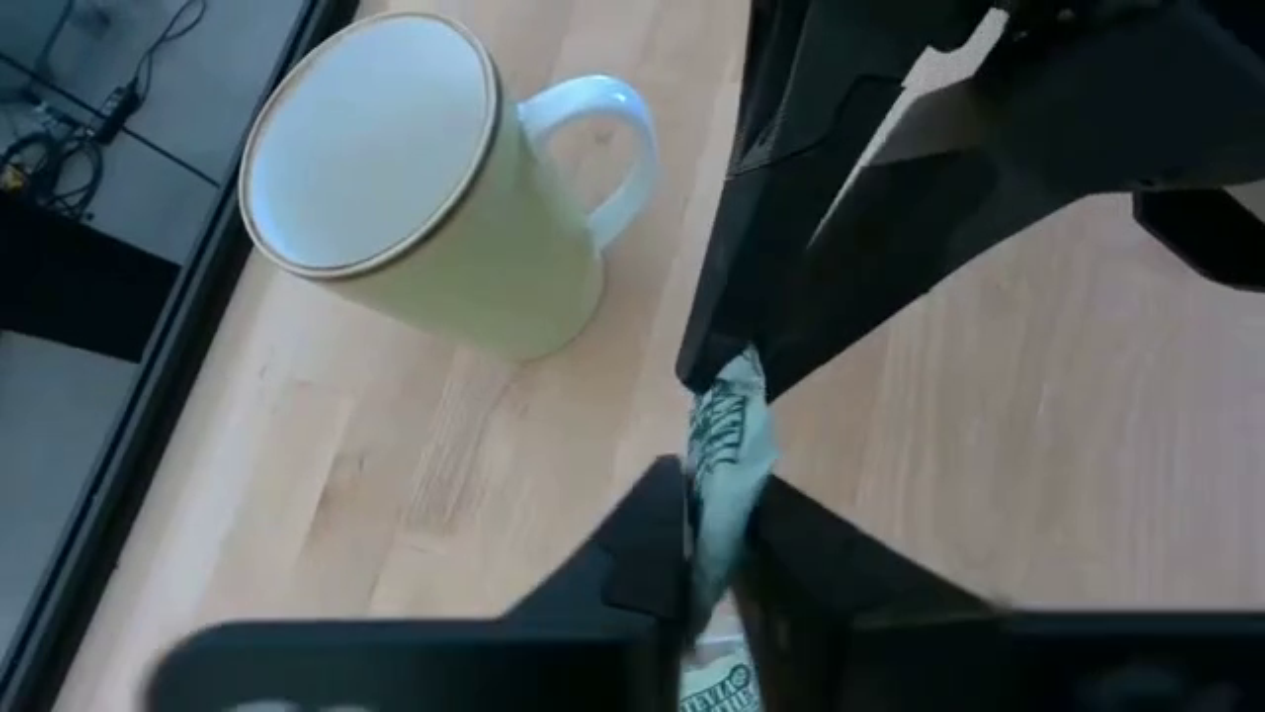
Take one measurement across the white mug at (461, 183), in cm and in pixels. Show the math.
Real span ≈ 13.0 cm
Opposite edges: (260, 113), (615, 237)
Span in pixels = √((615 - 260)² + (237 - 113)²) = 376 px
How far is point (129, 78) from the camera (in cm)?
202.4
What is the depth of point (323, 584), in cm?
28.9
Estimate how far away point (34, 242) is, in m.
1.195
